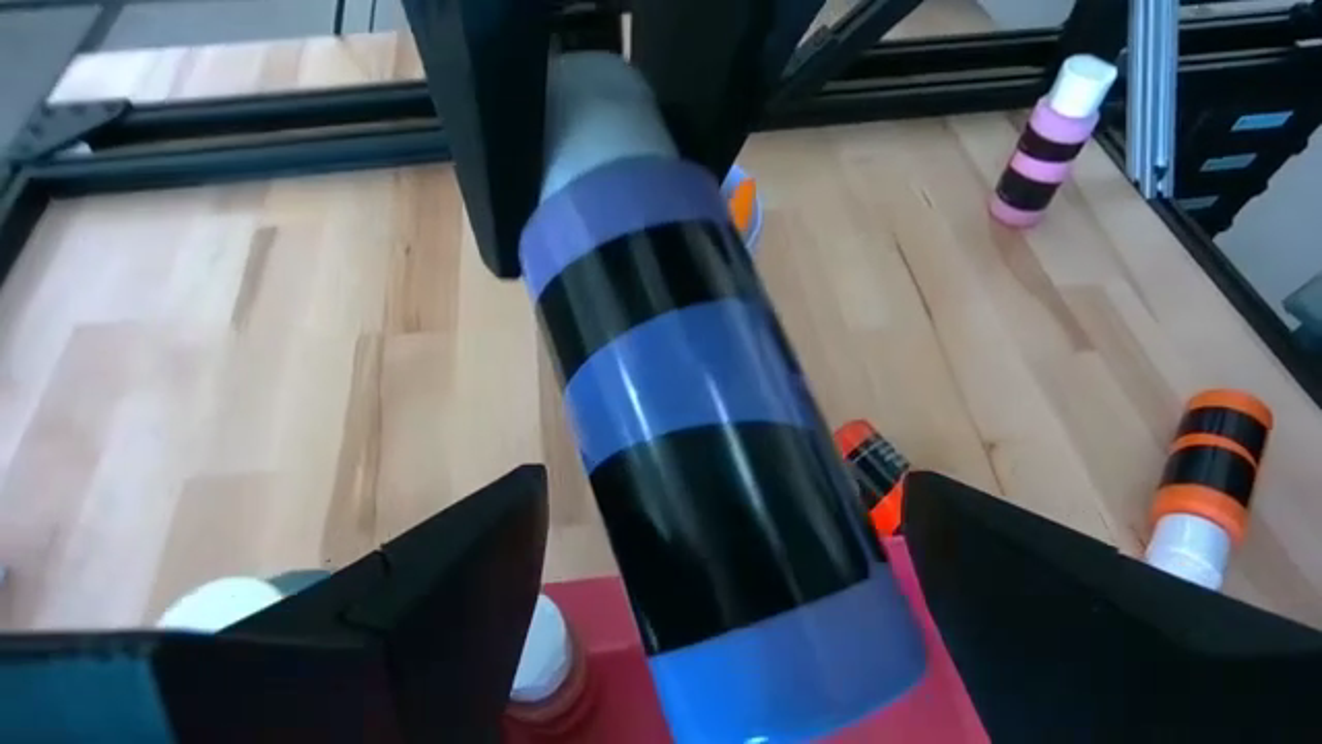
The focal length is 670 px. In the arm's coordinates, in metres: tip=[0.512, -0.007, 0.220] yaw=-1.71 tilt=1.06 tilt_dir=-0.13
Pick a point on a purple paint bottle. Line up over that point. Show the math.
Purple paint bottle: pixel (1062, 122)
Where the gripper would land: (728, 495)
Error right in the image ≈ 0.207 m
Error up in the image ≈ 0.293 m
Image right, in the arm's axes = (cos(yaw), sin(yaw)) = (cos(-1.71), sin(-1.71)) = (-0.139, -0.990)
Image up, in the arm's axes = (-sin(yaw), cos(yaw)) = (0.990, -0.139)
Move = error right × image right + error up × image up = 0.207 × (-0.139, -0.990) + 0.293 × (0.990, -0.139) = (0.261, -0.246) m
Target = tip + move = (0.512, -0.007) + (0.261, -0.246) = (0.773, -0.253) m
Distance to move = √(0.261² + (-0.246)²) = 0.359 m
Lined up before the move (within 0.02 m)? 0.359 ≥ 0.02, so no
